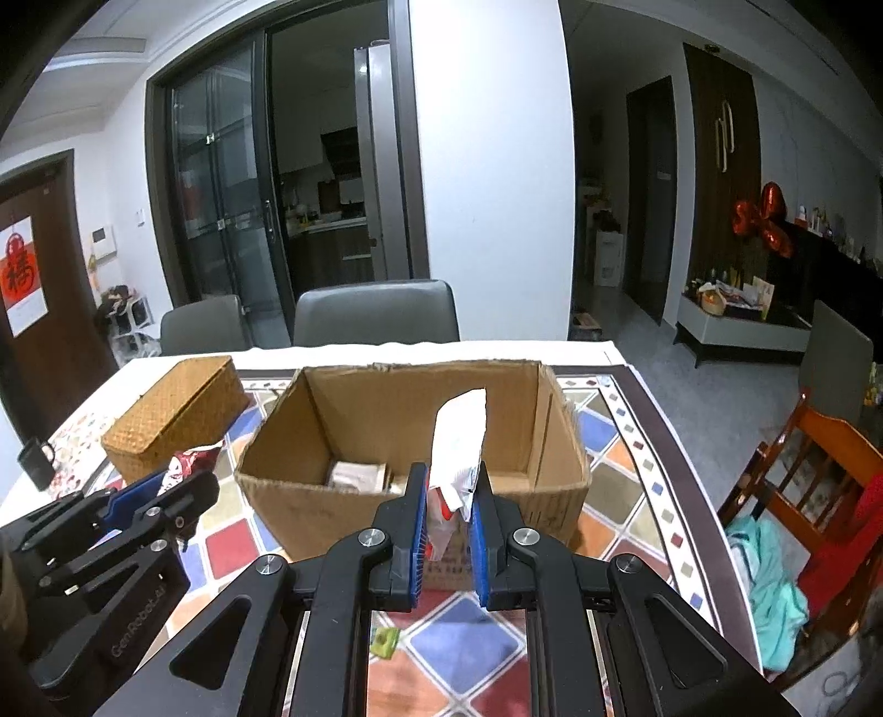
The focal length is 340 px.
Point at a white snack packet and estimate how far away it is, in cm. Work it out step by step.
Pixel: (461, 422)
Edge pixels: (429, 470), (476, 477)
Size in the image = √((476 - 429)² + (477 - 470)²) = 48 px
Real size ≈ 1.4 cm
Depth = focal length · real size / size in the image = 340 · 1.4 / 48 = 9.9 cm
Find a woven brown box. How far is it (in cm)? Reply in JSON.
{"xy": [197, 399], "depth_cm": 40.4}
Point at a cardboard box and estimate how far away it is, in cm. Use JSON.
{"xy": [369, 414], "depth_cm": 33.2}
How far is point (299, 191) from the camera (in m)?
3.180
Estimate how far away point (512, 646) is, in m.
0.211
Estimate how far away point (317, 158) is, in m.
2.833
